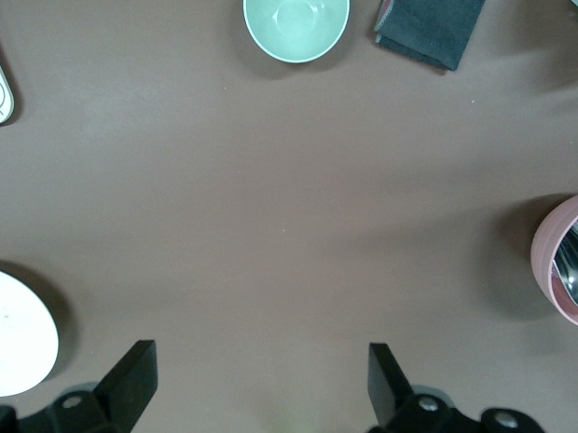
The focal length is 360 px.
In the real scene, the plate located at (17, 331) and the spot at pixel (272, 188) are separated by 46 cm, point to point.
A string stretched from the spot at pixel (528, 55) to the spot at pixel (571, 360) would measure 49 cm.
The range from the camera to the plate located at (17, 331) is 56 cm.
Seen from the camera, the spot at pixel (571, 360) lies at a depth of 58 cm.
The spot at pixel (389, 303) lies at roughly 56 cm from the camera.
